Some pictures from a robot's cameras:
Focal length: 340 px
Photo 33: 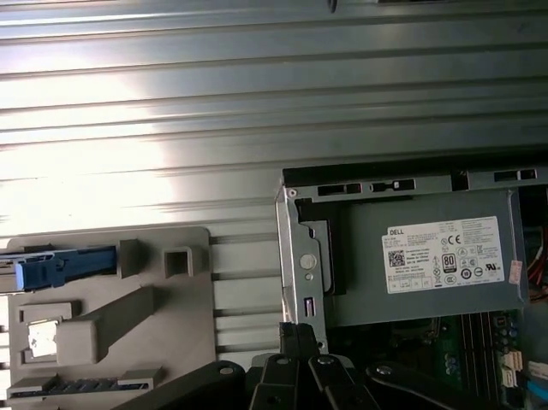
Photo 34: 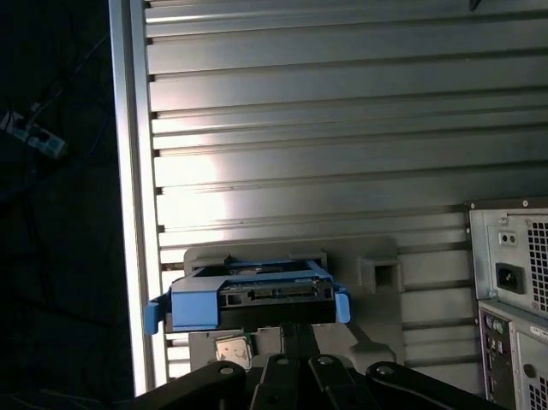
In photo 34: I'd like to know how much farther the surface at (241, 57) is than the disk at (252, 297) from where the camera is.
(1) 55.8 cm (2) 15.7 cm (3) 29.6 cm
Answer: 2
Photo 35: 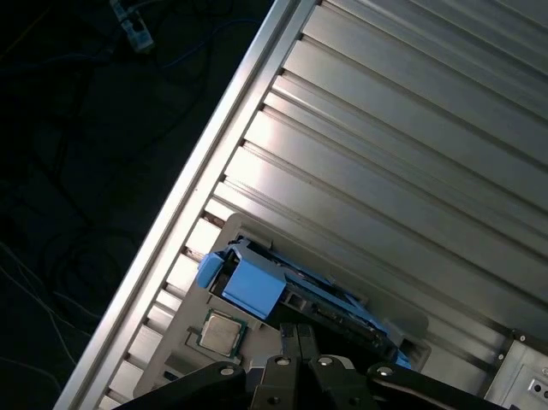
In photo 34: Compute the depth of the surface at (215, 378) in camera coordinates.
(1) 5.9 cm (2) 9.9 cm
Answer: 2
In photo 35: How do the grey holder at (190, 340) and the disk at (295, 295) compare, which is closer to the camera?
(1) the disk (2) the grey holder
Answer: 1
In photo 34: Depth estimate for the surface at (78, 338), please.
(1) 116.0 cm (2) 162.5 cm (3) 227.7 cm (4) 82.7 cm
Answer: 1
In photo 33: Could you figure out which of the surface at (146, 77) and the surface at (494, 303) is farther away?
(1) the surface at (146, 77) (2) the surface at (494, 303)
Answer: 1
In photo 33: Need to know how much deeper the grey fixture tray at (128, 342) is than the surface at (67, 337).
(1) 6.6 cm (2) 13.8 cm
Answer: 2
